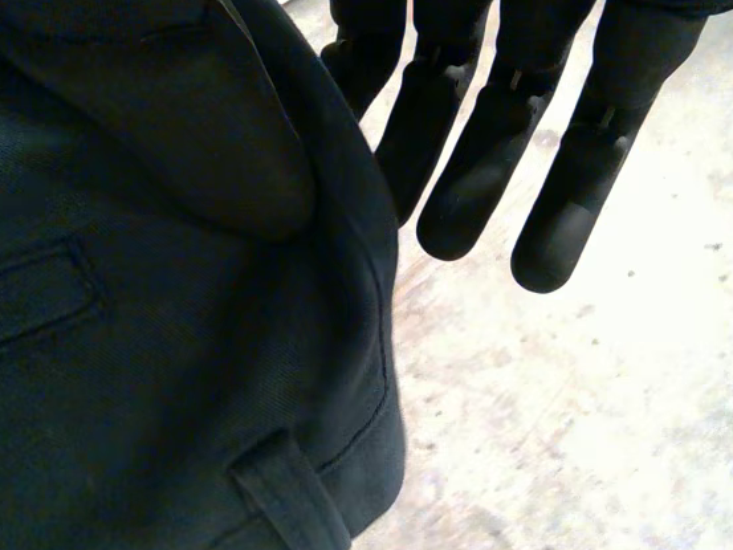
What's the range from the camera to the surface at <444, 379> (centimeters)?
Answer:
Roughly 71.4 cm
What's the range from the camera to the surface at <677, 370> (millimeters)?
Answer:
Roughly 708 mm
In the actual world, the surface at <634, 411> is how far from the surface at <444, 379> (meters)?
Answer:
Roughly 0.258 m
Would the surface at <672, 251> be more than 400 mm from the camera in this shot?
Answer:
Yes
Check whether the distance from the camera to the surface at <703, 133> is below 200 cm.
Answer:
Yes
